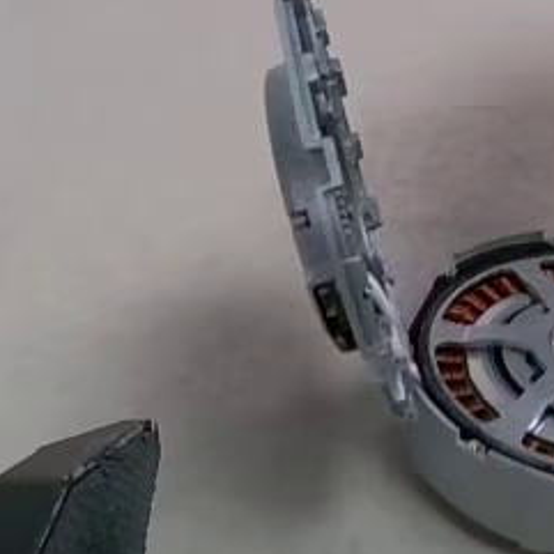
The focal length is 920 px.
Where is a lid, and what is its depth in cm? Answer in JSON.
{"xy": [318, 150], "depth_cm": 15.7}
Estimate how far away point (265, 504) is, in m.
0.207
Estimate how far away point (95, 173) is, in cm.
31.4
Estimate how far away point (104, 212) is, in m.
0.296
